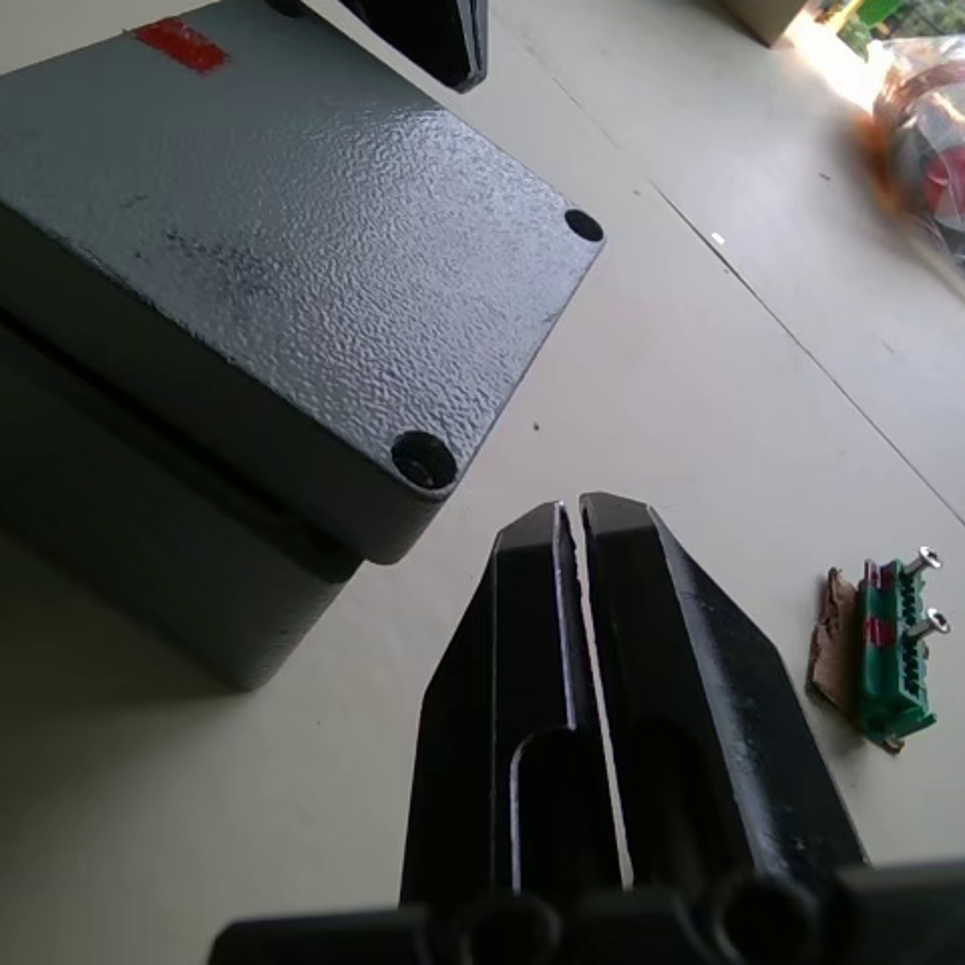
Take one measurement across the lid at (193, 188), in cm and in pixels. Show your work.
Real span ≈ 6.9 cm
Edge pixels: (24, 68), (501, 407)
Span in the image = √((501 − 24)² + (407 − 68)²) = 585 px
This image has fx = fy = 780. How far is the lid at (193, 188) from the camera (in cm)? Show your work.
Distance from the camera = focal length × real span ÷ span in the image = 780 × 6.9 ÷ 585 = 9.2 cm
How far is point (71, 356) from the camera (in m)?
0.093
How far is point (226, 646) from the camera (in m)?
0.117
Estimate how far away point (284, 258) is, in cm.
9.4
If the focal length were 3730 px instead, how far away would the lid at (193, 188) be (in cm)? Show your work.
Distance from the camera = focal length × real span ÷ span in the image = 3730 × 6.9 ÷ 585 = 44.0 cm
